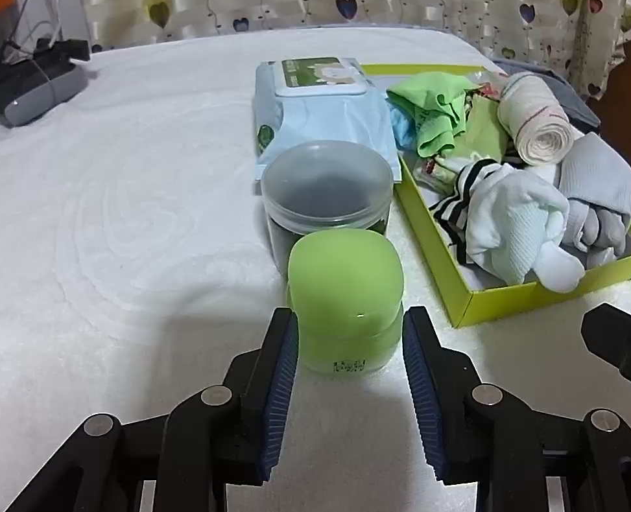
1. Depth-wise, the spot at (471, 498) or the spot at (601, 81): which comes first?
The spot at (471, 498)
2. Depth reading at the spot at (538, 111)?
22 cm
3. Let me know the depth of the spot at (286, 360).
10 cm
4. Is it more than 30 cm from the camera to the spot at (588, 181)? Return a boolean.
False
5. Quick sanity check: the spot at (114, 347) more than 40 cm out from the camera? Return a boolean.
False
6. Quick check: how far is the spot at (538, 111) from the spot at (601, 81)?
87 cm
7. Estimate the camera's range to the spot at (189, 238).
26 cm
8. Say how far the spot at (114, 347) is from the spot at (189, 238).
9 cm
